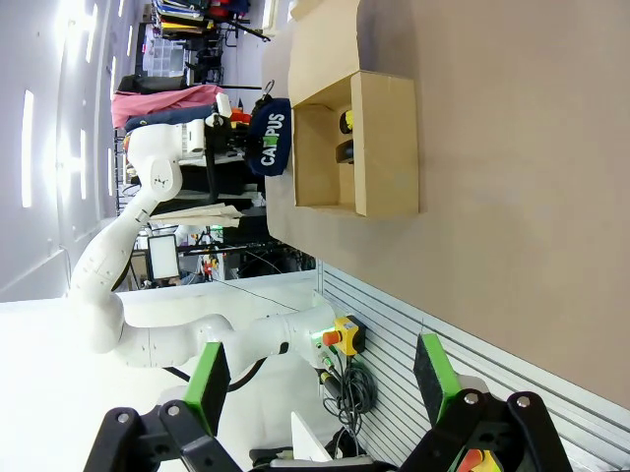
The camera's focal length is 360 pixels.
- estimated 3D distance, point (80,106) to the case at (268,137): 206.7 in.
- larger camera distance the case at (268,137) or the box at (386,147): The case.
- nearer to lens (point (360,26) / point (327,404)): Point (360,26).
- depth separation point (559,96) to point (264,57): 30.0 in.
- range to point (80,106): 169.4 in.
